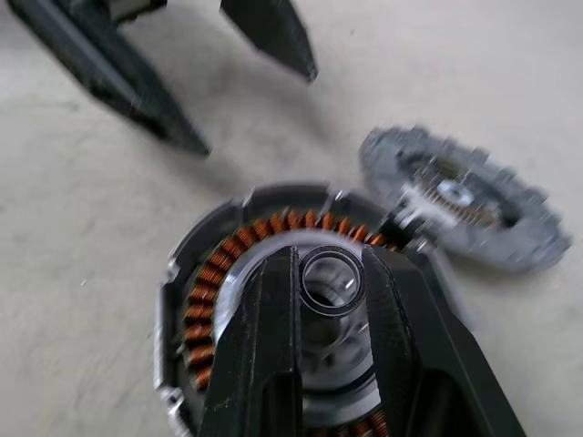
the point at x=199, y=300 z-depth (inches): 4.1
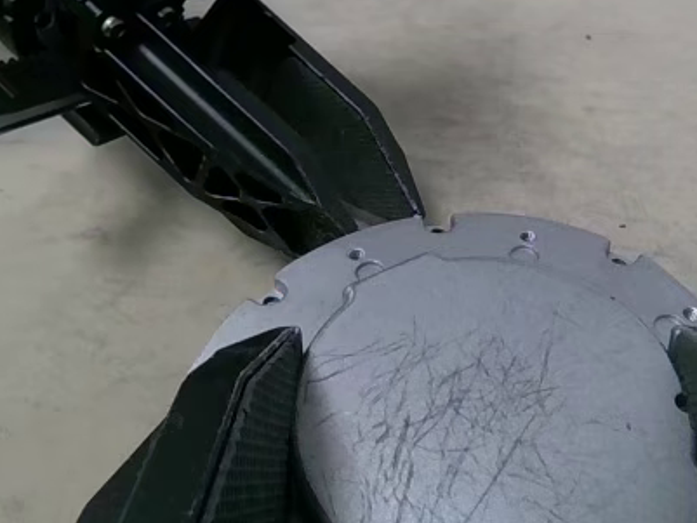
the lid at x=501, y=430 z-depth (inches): 3.5
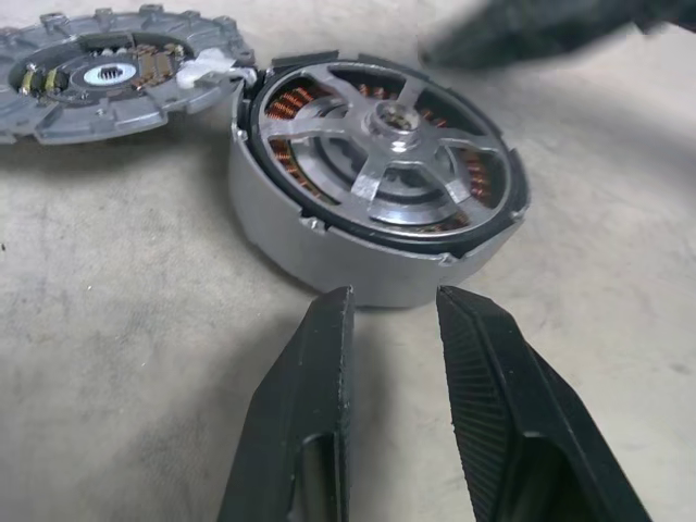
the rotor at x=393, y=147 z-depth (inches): 4.6
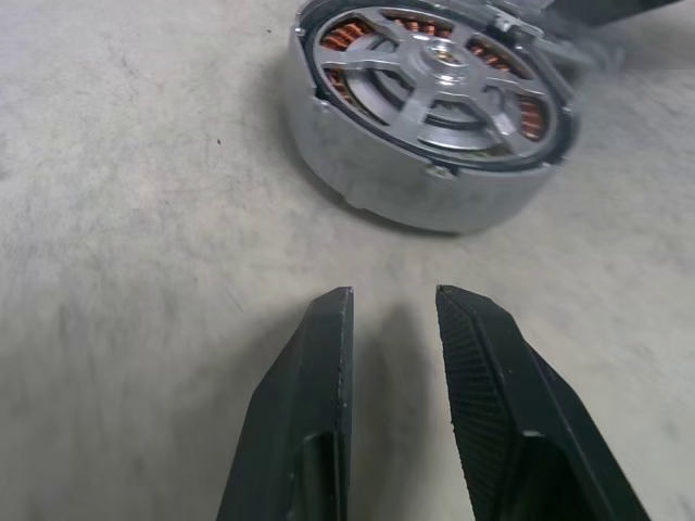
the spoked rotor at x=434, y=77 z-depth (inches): 4.6
